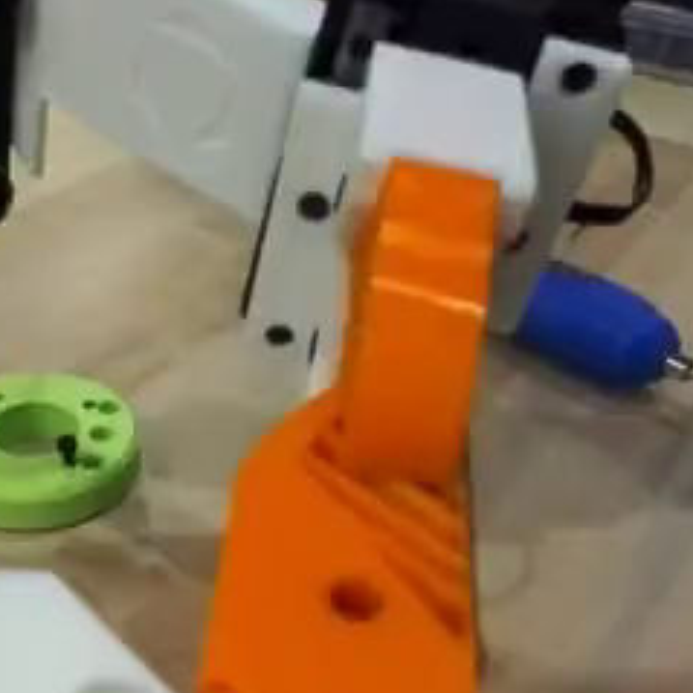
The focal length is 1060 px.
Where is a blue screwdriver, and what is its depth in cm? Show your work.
Position in the image: (592, 326)
Edge pixels: (601, 383), (640, 296)
Size in pixels = √((640 - 601)² + (383 - 296)²) = 95 px
True size ≈ 4.6 cm
Distance from the camera = focal length × true size / size in pixels = 1060 × 4.6 / 95 = 51.3 cm
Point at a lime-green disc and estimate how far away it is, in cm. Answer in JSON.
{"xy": [33, 436], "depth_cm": 46.5}
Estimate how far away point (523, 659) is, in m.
0.38
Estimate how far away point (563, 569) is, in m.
0.42
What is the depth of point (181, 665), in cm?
37.4
